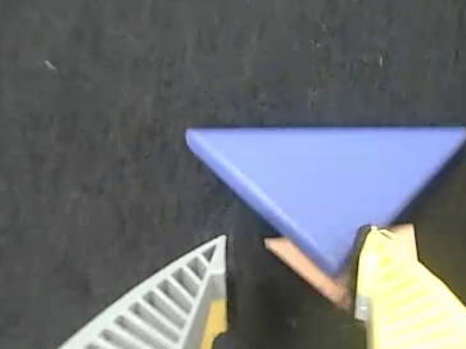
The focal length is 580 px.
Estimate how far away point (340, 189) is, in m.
0.130
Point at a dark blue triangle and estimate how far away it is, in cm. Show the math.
Pixel: (327, 175)
Endpoints: (326, 127), (326, 271)
Size in the image = 271 - 127 = 144 px
Physical size: about 3.4 cm
Distance = focal length * physical size / size in the image = 580 * 3.4 / 144 = 13.7 cm
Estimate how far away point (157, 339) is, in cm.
9.6
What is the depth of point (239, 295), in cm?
13.9
